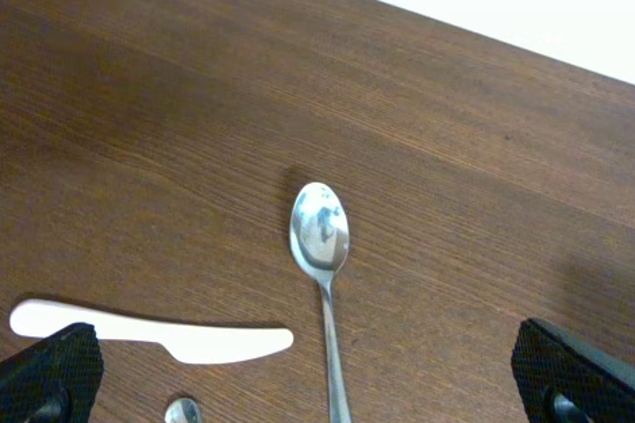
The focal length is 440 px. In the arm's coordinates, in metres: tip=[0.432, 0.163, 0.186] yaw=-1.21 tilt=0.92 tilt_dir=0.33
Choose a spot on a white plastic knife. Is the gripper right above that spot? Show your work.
White plastic knife: pixel (203, 345)
Going straight down, the gripper lands at: (291, 387)
Offset right in the picture ≈ -0.055 m
Offset up in the picture ≈ 0.023 m
Picture right, in the arm's axes = (cos(yaw), sin(yaw)) = (cos(-1.21), sin(-1.21)) = (0.353, -0.936)
Picture up, in the arm's axes = (-sin(yaw), cos(yaw)) = (0.936, 0.353)
Move = offset right × picture right + offset up × picture up = -0.055 × (0.353, -0.936) + 0.023 × (0.936, 0.353) = (0.002, 0.060) m
Target = tip + move = (0.432, 0.163) + (0.002, 0.060) = (0.434, 0.223) m
Distance to move = √(0.002² + 0.060²) = 0.060 m
Lined up (within 0.02 m)? 0.060 ≥ 0.02, so no
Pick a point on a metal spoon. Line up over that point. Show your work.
Metal spoon: pixel (319, 225)
Going straight down, the gripper lands at: (291, 387)
Offset right in the picture ≈ 0.015 m
Offset up in the picture ≈ 0.100 m
Picture right, in the arm's axes = (cos(yaw), sin(yaw)) = (cos(-1.21), sin(-1.21)) = (0.353, -0.936)
Picture up, in the arm's axes = (-sin(yaw), cos(yaw)) = (0.936, 0.353)
Move = offset right × picture right + offset up × picture up = 0.015 × (0.353, -0.936) + 0.100 × (0.936, 0.353) = (0.099, 0.021) m
Target = tip + move = (0.432, 0.163) + (0.099, 0.021) = (0.531, 0.184) m
Distance to move = √(0.099² + 0.021²) = 0.101 m
Lined up to begin with (within 0.02 m)? 0.101 ≥ 0.02, so no
